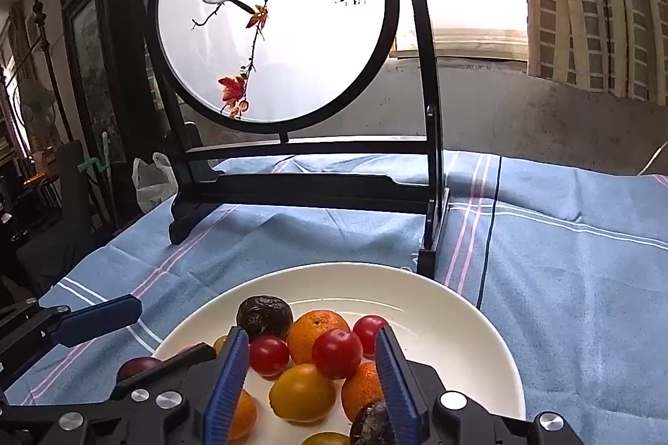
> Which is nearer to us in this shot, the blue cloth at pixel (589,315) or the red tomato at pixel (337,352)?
The red tomato
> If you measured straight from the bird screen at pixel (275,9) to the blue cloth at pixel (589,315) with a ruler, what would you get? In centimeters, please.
Roughly 41.4 cm
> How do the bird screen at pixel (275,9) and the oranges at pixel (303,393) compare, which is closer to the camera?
The oranges
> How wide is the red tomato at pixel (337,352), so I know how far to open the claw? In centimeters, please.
Roughly 2.9 cm
